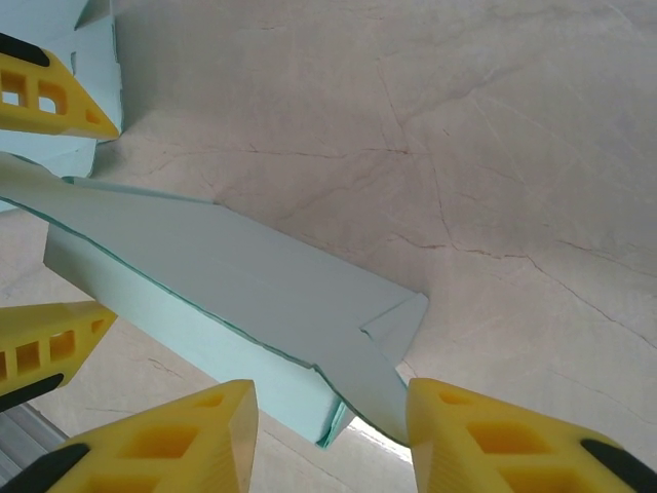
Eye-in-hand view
Question: Estimate the camera's range to pixel <116, 349>. Tell me briefly.
Answer: Roughly 29.7 cm.

Question: I'd like the distance from the camera to pixel <226, 338>. Tell me briefly.
Answer: 12.1 cm from the camera.

Question: What distance separates pixel <92, 37> from pixel <116, 349>? Tell me briefly.
Answer: Best guess: 24.8 cm.

